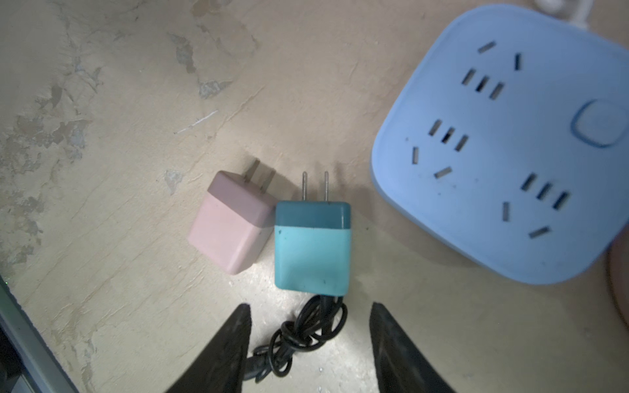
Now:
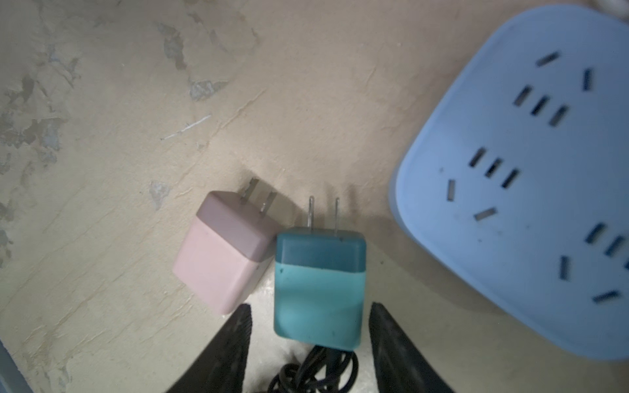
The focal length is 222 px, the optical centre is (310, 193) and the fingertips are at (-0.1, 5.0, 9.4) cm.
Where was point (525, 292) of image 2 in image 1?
[476, 233]
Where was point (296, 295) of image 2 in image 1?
[293, 252]
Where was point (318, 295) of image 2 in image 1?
[311, 250]
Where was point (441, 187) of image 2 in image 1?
[407, 154]
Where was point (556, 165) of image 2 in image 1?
[496, 130]
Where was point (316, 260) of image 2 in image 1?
[309, 221]
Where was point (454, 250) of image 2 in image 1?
[419, 203]
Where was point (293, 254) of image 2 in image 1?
[290, 218]
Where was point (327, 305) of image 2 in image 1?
[319, 258]
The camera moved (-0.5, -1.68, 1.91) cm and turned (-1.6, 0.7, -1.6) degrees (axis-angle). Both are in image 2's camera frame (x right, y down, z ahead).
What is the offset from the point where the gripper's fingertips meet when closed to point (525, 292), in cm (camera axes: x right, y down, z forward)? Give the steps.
In image 1: (476, 233)
Lens distortion: small
Without the rotation = (476, 233) rotated by (1.6, -0.7, 1.6) degrees = (470, 231)
Parallax in y = 231 - 292 = -61 px
Pixels from centre = 231 - 193 = 38 px
Depth = (focal length * move down - pixels from centre * move ahead) / parallax = (222 * (-1.68) - 38 * 1.91) / (-61) = (-372.96 - 72.58) / (-61) = -445.54 / (-61) = 7.3 cm
Right of the camera ≈ 7.1 cm
Down from the camera ≈ 3.1 cm
Offset = (right, down, depth) - fingertips = (7.1, 3.1, 7.3) - (-0.1, 5.0, 9.4) = (7.2, -1.9, -2.1) cm
Between the fingers? no
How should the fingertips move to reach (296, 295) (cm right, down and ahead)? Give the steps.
In image 1: (293, 252)
Lens distortion: small
Without the rotation = (293, 252) rotated by (1.6, -0.7, 1.6) degrees = (289, 245)
Parallax in y = 245 - 295 = -50 px
Pixels from centre = 245 - 193 = 52 px
Depth = (focal length * move down - pixels from centre * move ahead) / parallax = (222 * (-1.68) - 52 * 1.91) / (-50) = (-372.96 - 99.32) / (-50) = -472.28 / (-50) = 9.4 cm
Right of the camera ≈ -0.6 cm
Down from the camera ≈ 4.1 cm
Offset = (right, down, depth) - fingertips = (-0.6, 4.1, 9.4) - (-0.1, 5.0, 9.4) = (-0.5, -0.9, 0.0) cm
Between the fingers? yes
